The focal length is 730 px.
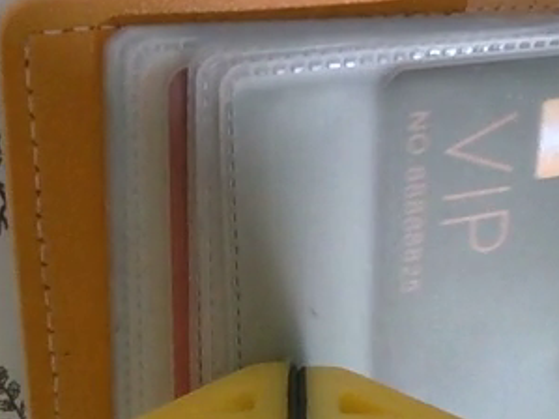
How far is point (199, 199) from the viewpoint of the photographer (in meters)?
0.083

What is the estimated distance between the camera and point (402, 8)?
93 millimetres

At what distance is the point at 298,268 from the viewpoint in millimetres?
90

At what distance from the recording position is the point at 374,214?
3.55 inches

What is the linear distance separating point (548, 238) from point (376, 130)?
0.032m

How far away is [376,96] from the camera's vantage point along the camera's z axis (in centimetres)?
8.4

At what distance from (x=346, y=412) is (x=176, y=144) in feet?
0.113

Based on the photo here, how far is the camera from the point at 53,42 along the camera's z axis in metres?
0.078

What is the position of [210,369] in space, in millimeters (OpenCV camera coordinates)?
(-9, 20, 93)

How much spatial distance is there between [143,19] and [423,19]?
0.115 feet

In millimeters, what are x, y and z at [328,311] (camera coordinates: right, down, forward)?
(6, 13, 94)

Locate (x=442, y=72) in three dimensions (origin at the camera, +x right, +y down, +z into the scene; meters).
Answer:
(0.019, -0.016, 0.085)

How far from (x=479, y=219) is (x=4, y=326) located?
0.204 feet

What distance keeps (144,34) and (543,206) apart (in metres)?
0.057

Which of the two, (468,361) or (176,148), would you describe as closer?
(176,148)

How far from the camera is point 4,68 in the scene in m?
0.079

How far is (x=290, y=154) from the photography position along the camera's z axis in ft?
0.274

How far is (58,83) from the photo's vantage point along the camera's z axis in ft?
0.261
